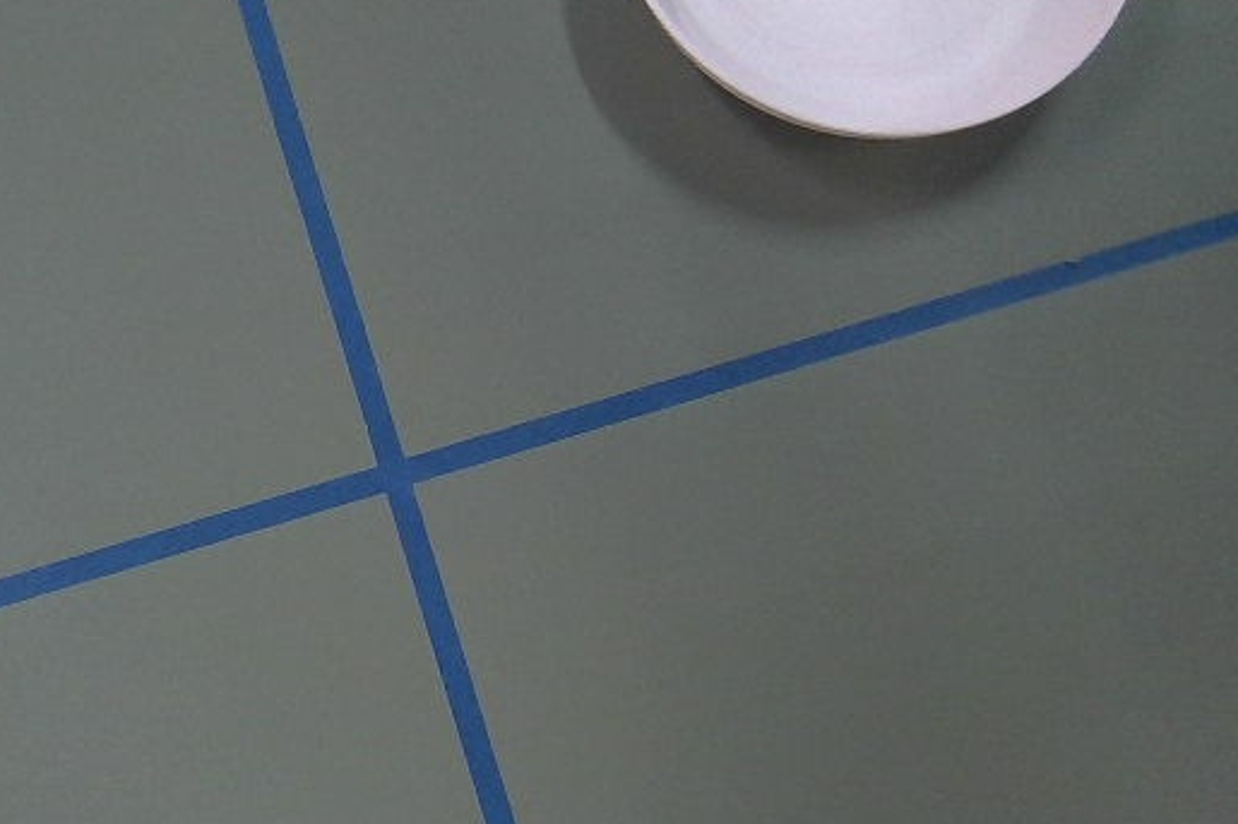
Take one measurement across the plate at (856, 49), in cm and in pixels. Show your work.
Physical size ≈ 15.0 cm
Edges: (683, 51), (1092, 51)
Apparent size = 1092 - 683 = 409 px
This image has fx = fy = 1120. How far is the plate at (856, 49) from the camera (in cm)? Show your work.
Depth = focal length · physical size / apparent size = 1120 · 15.0 / 409 = 41.1 cm
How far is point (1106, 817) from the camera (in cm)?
39.9
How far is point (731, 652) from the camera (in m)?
0.404
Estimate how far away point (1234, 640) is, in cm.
40.7
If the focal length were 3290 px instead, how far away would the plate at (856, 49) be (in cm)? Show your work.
Depth = focal length · physical size / apparent size = 3290 · 15.0 / 409 = 120.7 cm
